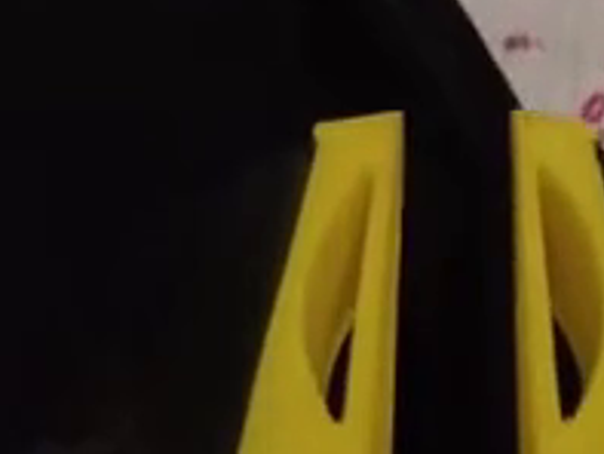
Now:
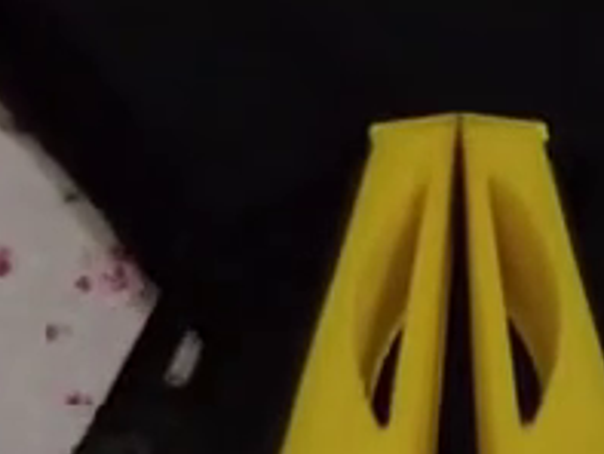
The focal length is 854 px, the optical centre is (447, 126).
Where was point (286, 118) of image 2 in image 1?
out of view
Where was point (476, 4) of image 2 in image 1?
out of view
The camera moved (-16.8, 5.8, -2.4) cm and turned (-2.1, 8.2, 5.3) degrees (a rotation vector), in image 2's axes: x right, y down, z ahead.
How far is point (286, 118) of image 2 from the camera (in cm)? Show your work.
Same point in image 1: out of view, so can't triangulate
Depth by eye ≈ 19.8 cm
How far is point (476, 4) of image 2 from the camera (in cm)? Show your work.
Same point in image 1: out of view, so can't triangulate
Depth by eye ≈ 20.9 cm
